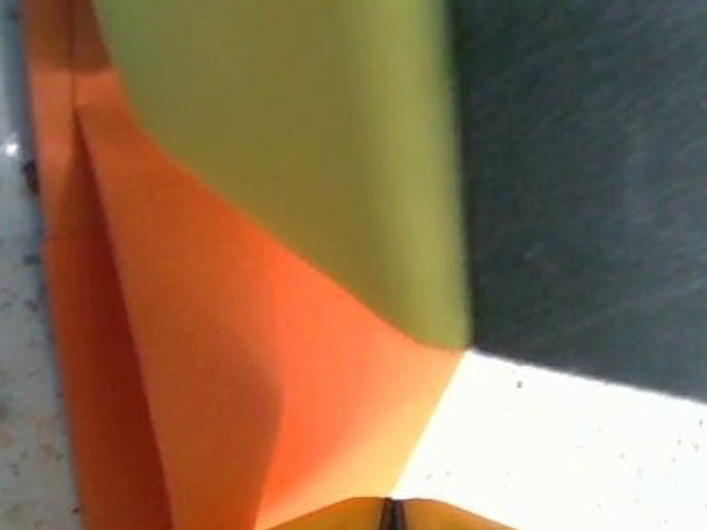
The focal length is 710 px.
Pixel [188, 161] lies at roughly 6.3cm from the camera.
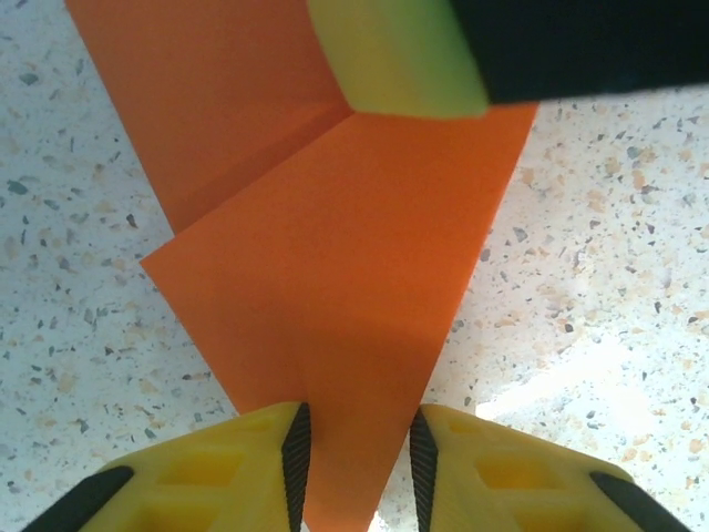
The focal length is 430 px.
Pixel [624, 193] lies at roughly 10.3cm from the camera.
